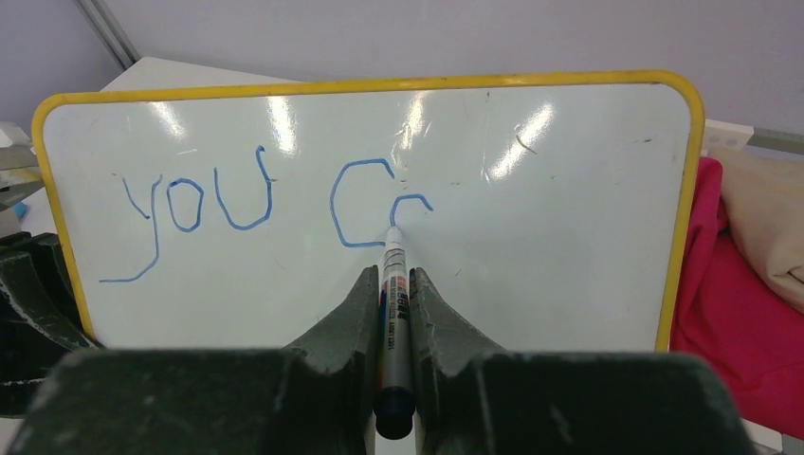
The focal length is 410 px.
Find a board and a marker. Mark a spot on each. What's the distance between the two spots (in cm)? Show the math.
Board: at (229, 190), depth ~ 22.7 cm
Marker: at (394, 398), depth ~ 8.6 cm
Offset across the image ~ 11.0 cm
Depth offset = 22.7 - 8.6 = 14.1 cm
Total distance = sqrt(offset across the image**2 + depth offset**2) = sqrt(11.0**2 + 14.1**2) = 17.9 cm
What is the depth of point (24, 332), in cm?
23.5
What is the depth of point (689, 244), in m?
0.300
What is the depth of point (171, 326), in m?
0.258
